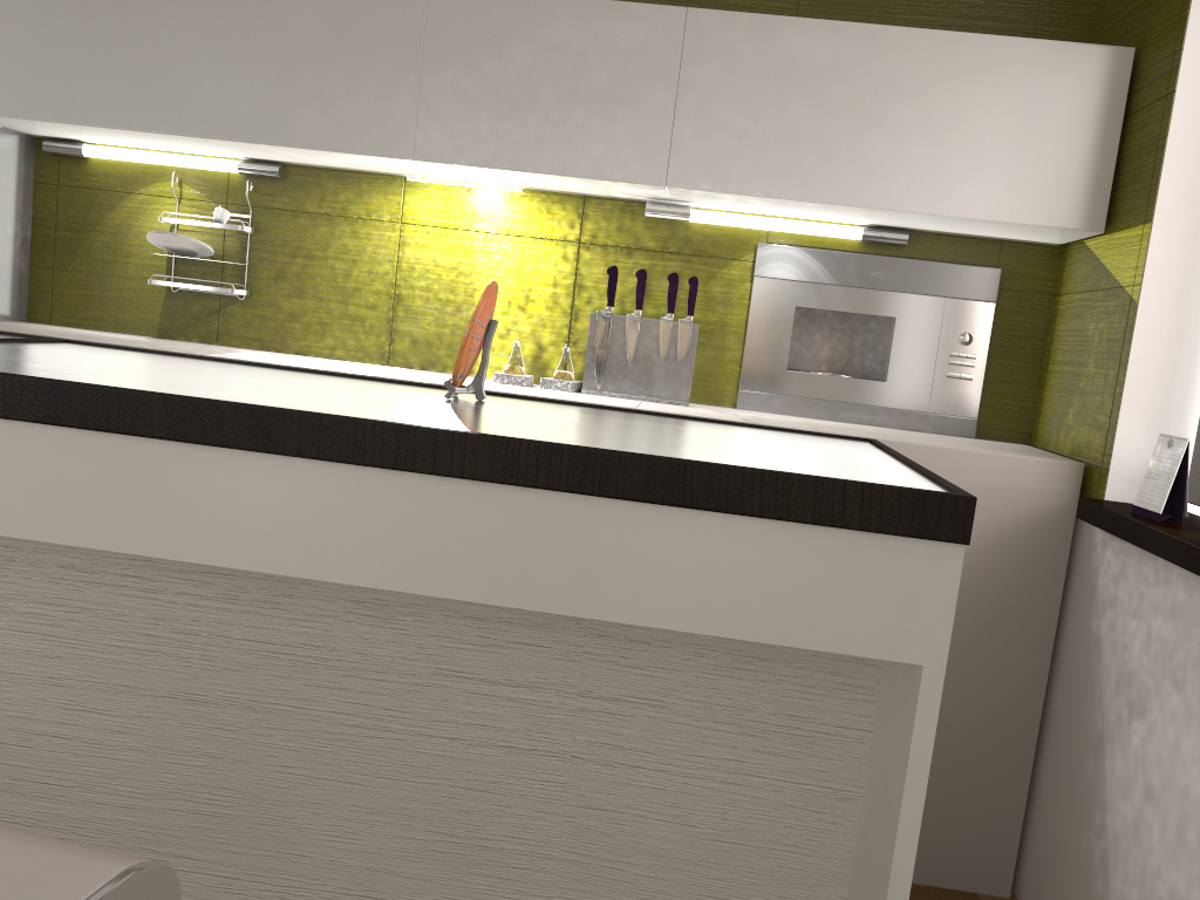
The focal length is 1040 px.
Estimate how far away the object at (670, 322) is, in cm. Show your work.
Edge pixels: (675, 272), (661, 358)
Real span ≈ 23.2 cm
Span in pixels = √((675 − 661)² + (358 − 272)²) = 87 px
Distance = focal length × real span / span in pixels = 1040 × 23.2 / 87 = 277.3 cm
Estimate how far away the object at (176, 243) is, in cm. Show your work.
Edge pixels: (146, 236), (213, 253)
Real span ≈ 19.9 cm
Span in pixels = √((213 − 146)² + (253 − 236)²) = 69 px
Distance = focal length × real span / span in pixels = 1040 × 19.9 / 69 = 299.9 cm
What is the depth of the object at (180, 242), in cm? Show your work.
Edge pixels: (146, 237), (213, 252)
Real span ≈ 19.7 cm
Span in pixels = √((213 − 146)² + (252 − 237)²) = 69 px
Distance = focal length × real span / span in pixels = 1040 × 19.7 / 69 = 296.9 cm
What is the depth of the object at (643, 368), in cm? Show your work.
Edge pixels: (586, 351), (694, 365)
Real span ≈ 30.0 cm
Span in pixels = √((694 − 586)² + (365 − 351)²) = 109 px
Distance = focal length × real span / span in pixels = 1040 × 30.0 / 109 = 286.2 cm
